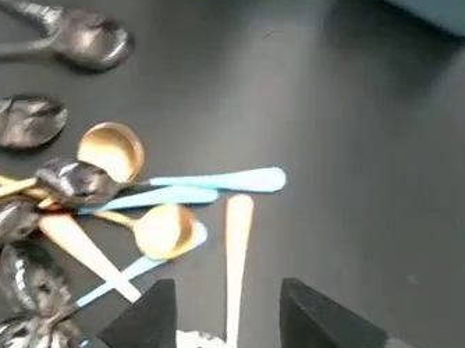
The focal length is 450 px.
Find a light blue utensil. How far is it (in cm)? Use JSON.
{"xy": [262, 180], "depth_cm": 33.2}
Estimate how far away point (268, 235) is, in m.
0.33
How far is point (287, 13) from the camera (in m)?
0.37
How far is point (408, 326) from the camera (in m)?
0.33
